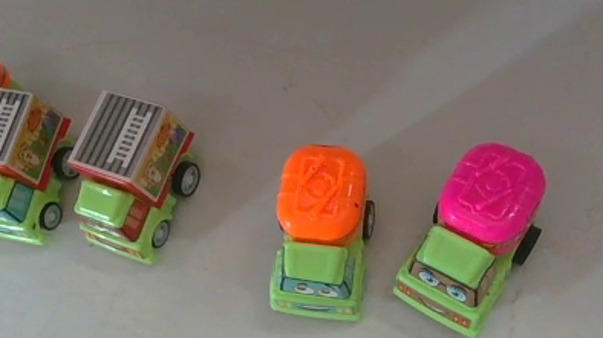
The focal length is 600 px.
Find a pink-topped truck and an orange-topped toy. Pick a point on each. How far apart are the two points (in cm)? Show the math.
Pink-topped truck: pixel (482, 233), depth ~ 16.3 cm
Orange-topped toy: pixel (326, 214), depth ~ 17.3 cm
Gap in the image plane ~ 4.2 cm
Depth gap = 17.3 - 16.3 = 1.0 cm
Total distance = sqrt(gap in the image plane**2 + depth gap**2) = sqrt(4.2**2 + 1.0**2) = 4.3 cm
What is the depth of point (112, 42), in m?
0.258
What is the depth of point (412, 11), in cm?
22.9
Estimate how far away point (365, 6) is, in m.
0.234
